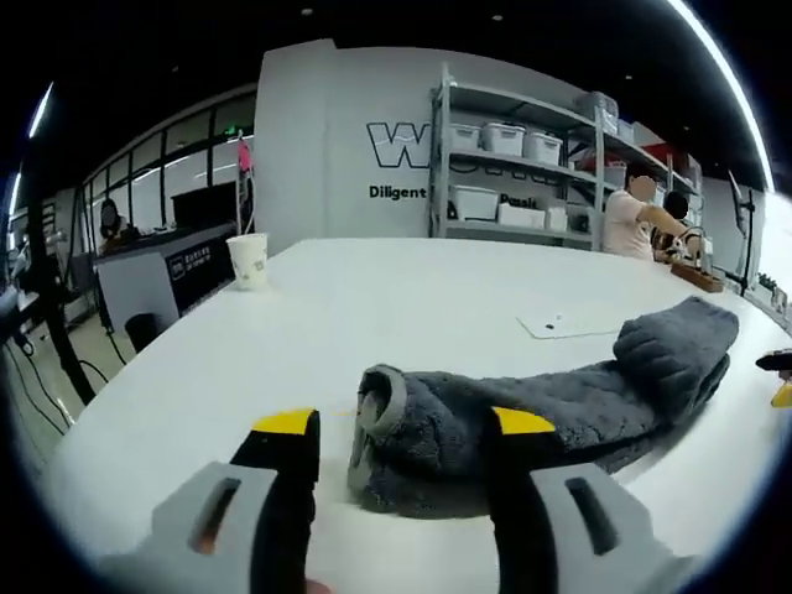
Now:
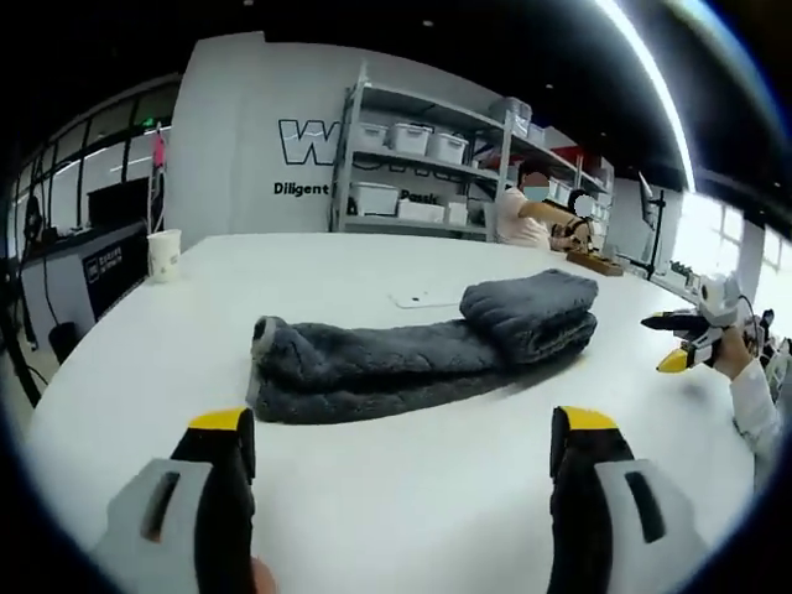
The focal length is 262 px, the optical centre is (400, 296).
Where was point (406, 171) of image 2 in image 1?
[503, 174]
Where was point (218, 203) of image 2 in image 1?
[311, 206]
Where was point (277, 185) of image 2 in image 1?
[373, 188]
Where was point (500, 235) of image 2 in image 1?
[604, 244]
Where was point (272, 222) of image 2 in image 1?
[369, 225]
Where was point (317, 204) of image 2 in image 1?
[415, 208]
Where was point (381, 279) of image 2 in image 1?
[505, 296]
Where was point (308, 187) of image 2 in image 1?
[405, 190]
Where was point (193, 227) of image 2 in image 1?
[287, 229]
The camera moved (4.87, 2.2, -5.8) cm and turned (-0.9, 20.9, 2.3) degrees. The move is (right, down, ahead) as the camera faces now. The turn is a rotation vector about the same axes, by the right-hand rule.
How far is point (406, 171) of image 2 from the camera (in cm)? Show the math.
Match in image 1: (503, 174)
Lens distortion: too large to triangulate
Estimated depth ≈ 256.6 cm
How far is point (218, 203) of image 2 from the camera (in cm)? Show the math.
Match in image 1: (311, 206)
Lens distortion: too large to triangulate
Estimated depth ≈ 184.6 cm
